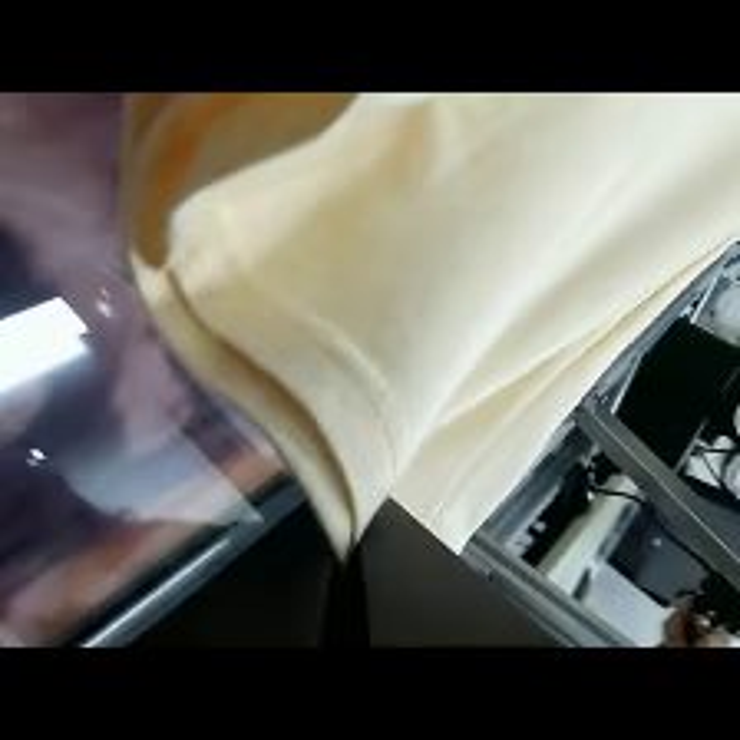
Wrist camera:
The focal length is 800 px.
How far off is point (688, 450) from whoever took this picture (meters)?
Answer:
0.743 meters
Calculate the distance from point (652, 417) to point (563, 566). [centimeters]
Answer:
26.2 centimeters
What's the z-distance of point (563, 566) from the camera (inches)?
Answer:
36.9 inches
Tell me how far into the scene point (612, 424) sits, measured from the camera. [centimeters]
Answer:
61.5 centimeters
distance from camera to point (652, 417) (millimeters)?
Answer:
754 millimeters
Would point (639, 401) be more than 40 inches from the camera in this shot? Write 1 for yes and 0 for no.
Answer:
0
